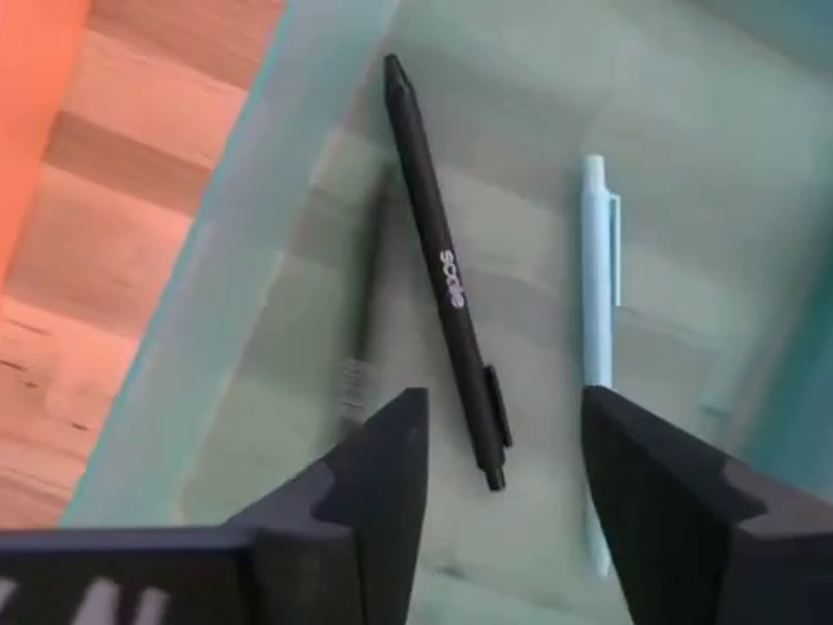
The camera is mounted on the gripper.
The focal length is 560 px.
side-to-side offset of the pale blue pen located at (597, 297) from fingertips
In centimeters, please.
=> 3.7 cm to the right, approximately.
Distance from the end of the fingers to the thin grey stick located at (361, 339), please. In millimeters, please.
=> About 93 mm from the thin grey stick located at (361, 339).
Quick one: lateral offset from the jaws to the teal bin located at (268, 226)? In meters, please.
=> 0.073 m to the left.
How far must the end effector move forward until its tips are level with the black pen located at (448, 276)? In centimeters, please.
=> 8.0 cm forward.
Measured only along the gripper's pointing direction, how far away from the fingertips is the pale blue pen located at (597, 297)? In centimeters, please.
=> About 8.5 cm, forward only.
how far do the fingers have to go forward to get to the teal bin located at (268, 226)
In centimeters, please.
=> 8.7 cm in the pointing direction.
